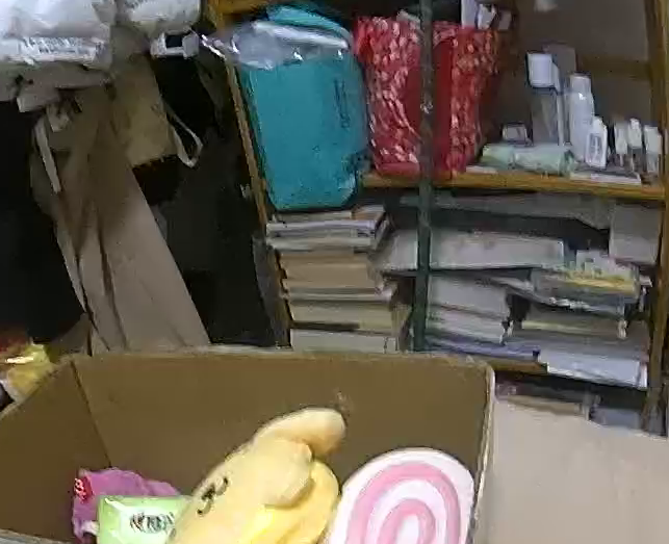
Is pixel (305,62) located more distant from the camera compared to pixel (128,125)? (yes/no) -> No.
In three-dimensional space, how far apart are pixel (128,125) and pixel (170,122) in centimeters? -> The distance of pixel (128,125) from pixel (170,122) is about 9.0 centimeters.
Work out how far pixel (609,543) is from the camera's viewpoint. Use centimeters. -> Measured from the camera, pixel (609,543) is 31.9 centimeters away.
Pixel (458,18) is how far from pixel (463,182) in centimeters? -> From pixel (463,182) to pixel (458,18) it is 25.7 centimeters.
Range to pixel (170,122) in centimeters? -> Pixel (170,122) appears at a camera distance of 114.5 centimeters.
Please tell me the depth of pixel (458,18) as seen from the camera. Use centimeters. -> From the viewpoint of this photo, pixel (458,18) is 90.3 centimeters away.
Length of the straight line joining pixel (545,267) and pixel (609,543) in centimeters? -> A straight line from pixel (545,267) to pixel (609,543) would be 74.0 centimeters long.
